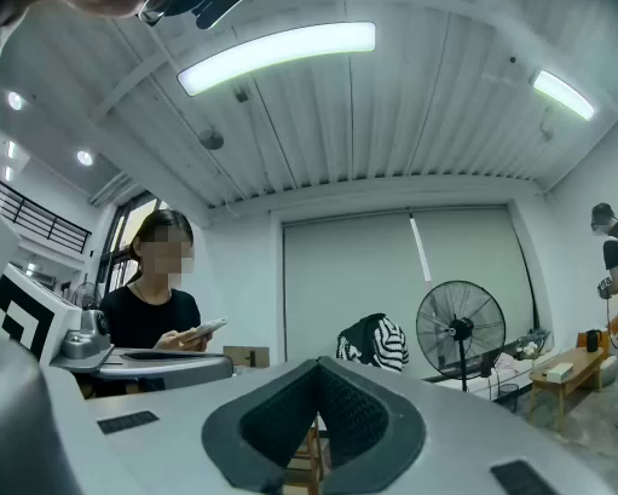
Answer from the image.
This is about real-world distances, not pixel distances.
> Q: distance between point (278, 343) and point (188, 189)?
7.1 feet
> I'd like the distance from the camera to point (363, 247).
7.0 feet
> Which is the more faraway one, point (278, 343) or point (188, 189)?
Point (188, 189)
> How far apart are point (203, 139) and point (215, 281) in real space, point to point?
5.3 feet
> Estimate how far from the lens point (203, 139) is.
3.9 feet
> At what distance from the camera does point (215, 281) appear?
7.0 feet
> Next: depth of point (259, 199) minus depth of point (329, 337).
1.9 feet
